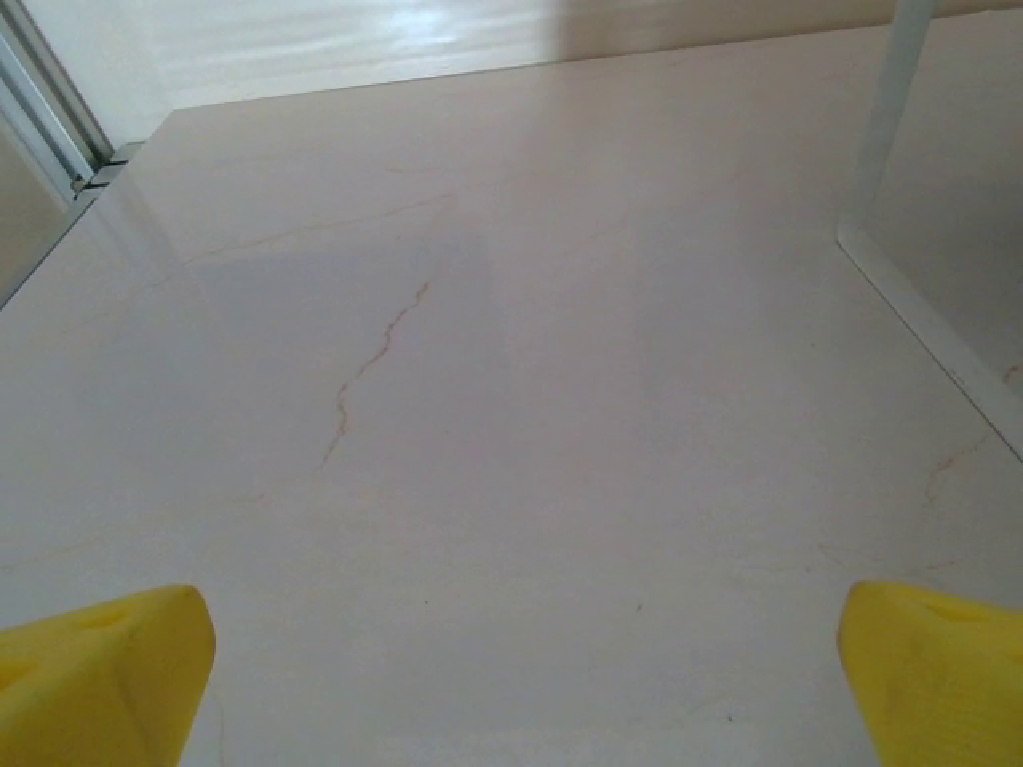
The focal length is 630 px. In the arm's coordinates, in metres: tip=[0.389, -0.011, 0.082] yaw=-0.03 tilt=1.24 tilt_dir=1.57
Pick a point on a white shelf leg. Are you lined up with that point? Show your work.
White shelf leg: at (887, 112)
Where the gripper would land if lowered vertically: (552, 749)
Error right in the picture ≈ 0.129 m
Error up in the picture ≈ 0.177 m
Picture right, in the arm's axes = (cos(yaw), sin(yaw)) = (cos(-0.03), sin(-0.03)) = (1.000, -0.030)
Picture up, in the arm's axes = (-sin(yaw), cos(yaw)) = (0.030, 1.000)
Move = error right × picture right + error up × picture up = 0.129 × (1.000, -0.030) + 0.177 × (0.030, 1.000) = (0.134, 0.173) m
Target = tip + move = (0.389, -0.011) + (0.134, 0.173) = (0.523, 0.162) m
Length of the move = √(0.134² + 0.173²) = 0.219 m
Lined up (within 0.02 m)? 0.219 ≥ 0.02, so no
